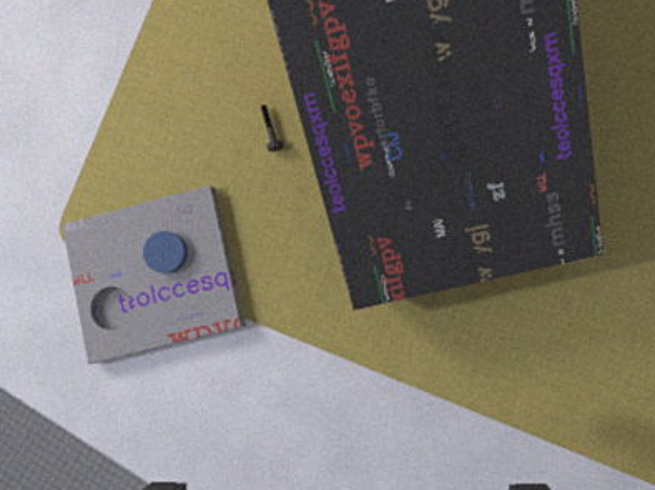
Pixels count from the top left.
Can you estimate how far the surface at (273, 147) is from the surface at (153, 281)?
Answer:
10 cm.
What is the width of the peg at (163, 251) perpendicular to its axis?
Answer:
2 cm.
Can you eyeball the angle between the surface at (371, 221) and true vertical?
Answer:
63°.
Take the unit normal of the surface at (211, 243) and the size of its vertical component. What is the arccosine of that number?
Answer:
1°.
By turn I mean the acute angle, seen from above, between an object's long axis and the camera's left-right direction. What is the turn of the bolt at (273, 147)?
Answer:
73°.
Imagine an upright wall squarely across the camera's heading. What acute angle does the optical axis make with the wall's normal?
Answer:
78°.
